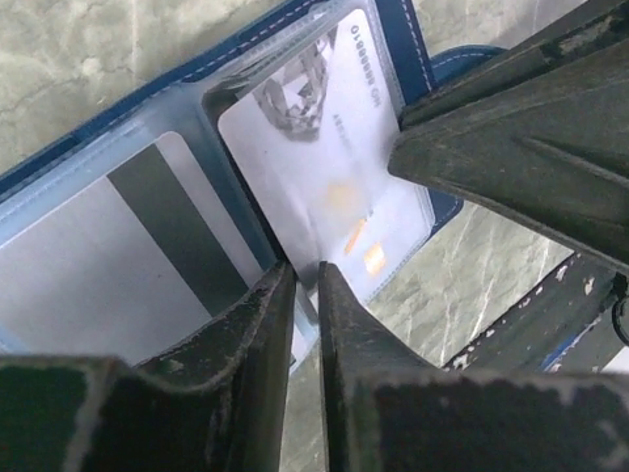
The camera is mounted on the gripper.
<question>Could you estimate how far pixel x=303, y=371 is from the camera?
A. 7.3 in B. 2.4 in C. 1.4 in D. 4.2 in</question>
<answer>A. 7.3 in</answer>
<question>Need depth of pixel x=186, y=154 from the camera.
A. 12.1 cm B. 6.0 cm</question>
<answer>A. 12.1 cm</answer>
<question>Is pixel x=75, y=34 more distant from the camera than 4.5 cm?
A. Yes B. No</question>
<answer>A. Yes</answer>
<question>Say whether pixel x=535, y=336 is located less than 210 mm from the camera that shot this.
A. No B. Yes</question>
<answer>A. No</answer>
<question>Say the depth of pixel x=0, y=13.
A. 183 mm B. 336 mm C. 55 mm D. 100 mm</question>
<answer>D. 100 mm</answer>
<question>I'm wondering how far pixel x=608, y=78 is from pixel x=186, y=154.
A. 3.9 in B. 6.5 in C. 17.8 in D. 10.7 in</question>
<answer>A. 3.9 in</answer>
